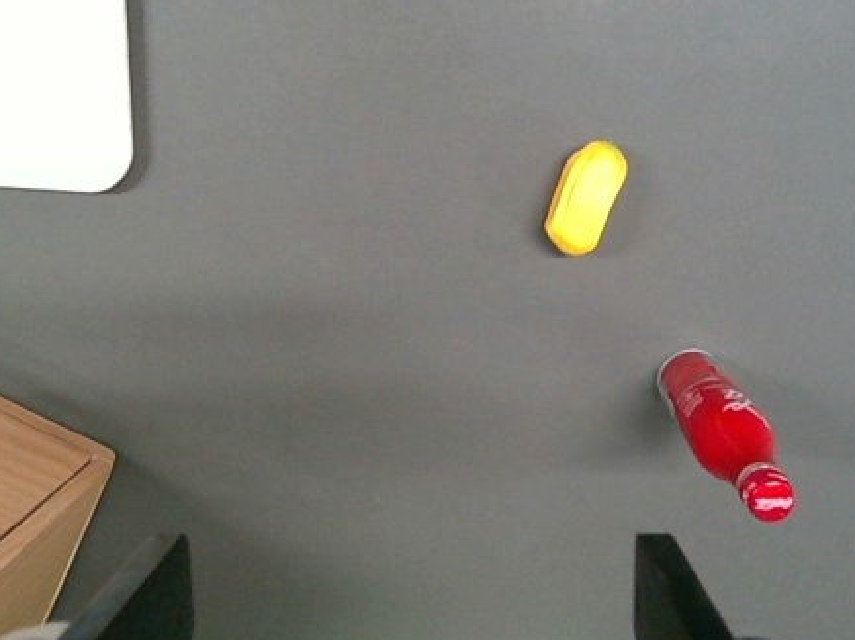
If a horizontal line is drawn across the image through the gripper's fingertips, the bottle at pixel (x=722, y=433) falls above it.
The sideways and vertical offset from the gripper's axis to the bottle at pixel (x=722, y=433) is 0.18 m to the right and 0.08 m down.
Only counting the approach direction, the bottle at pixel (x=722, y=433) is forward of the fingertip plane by 0.31 m.
